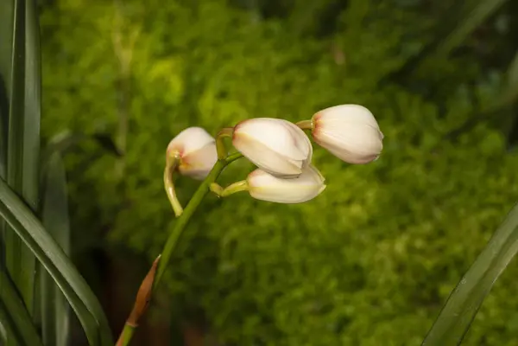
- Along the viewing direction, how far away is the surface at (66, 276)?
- 43.5 cm
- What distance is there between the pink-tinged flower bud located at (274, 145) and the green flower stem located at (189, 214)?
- 4.9 cm
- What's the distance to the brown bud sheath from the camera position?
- 42.6 cm
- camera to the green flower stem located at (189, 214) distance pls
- 40.4 cm
